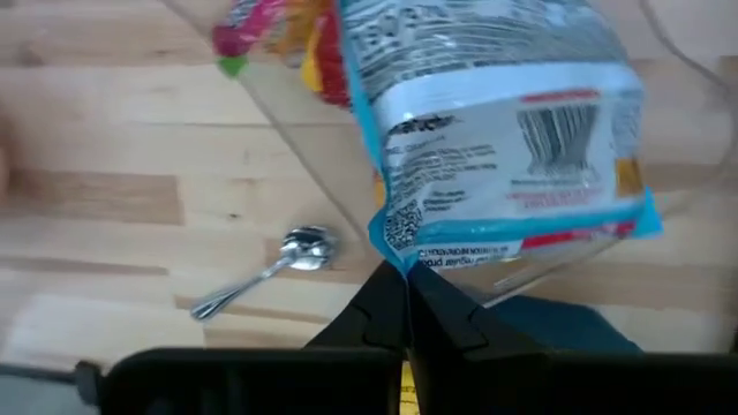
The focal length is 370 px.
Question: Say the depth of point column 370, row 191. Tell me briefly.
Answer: In this image, the depth of point column 370, row 191 is roughly 29 cm.

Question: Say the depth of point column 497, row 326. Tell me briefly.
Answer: In this image, the depth of point column 497, row 326 is roughly 6 cm.

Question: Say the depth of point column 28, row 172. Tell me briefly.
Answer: In this image, the depth of point column 28, row 172 is roughly 34 cm.

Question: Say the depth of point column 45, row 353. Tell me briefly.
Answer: In this image, the depth of point column 45, row 353 is roughly 42 cm.

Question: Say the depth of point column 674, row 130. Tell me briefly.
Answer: In this image, the depth of point column 674, row 130 is roughly 24 cm.

